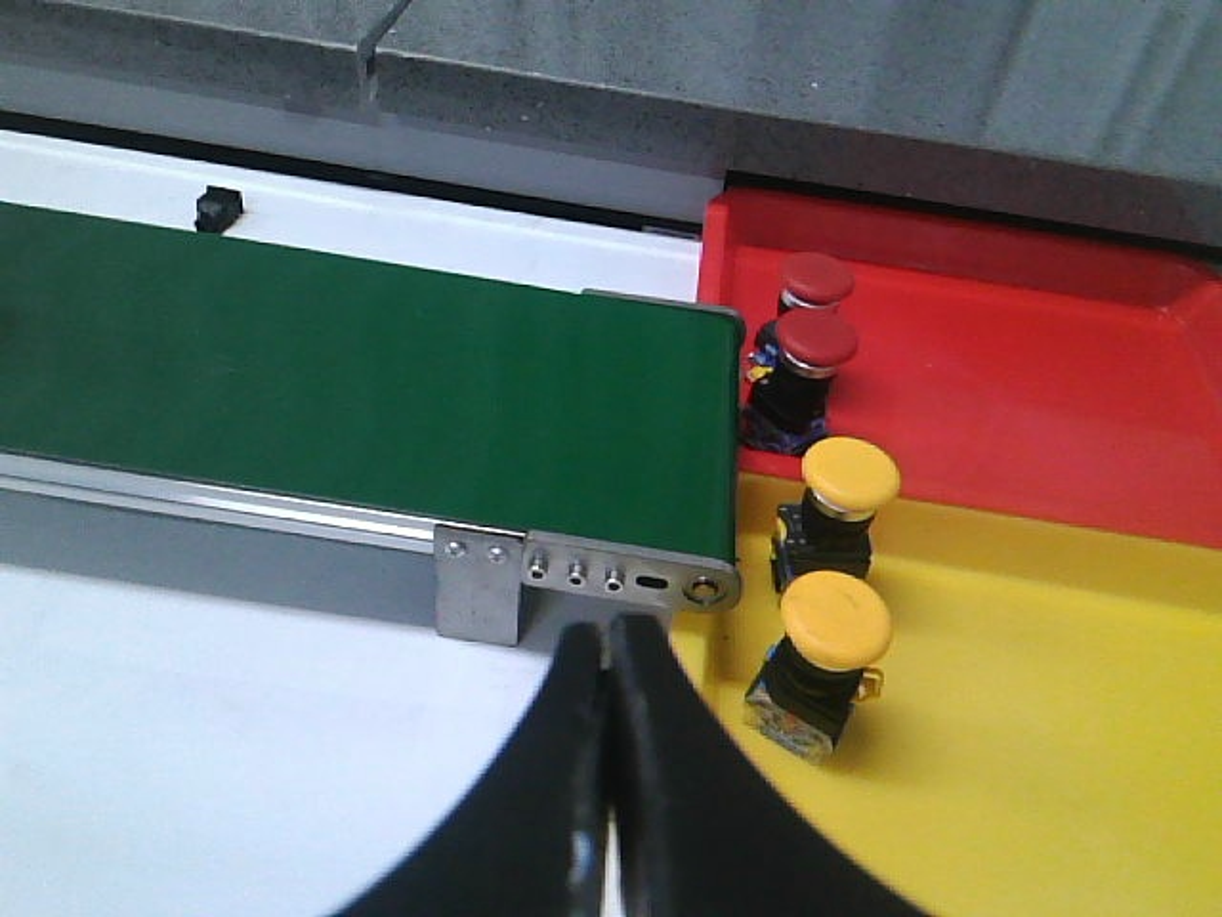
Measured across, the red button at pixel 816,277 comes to 3.5cm.
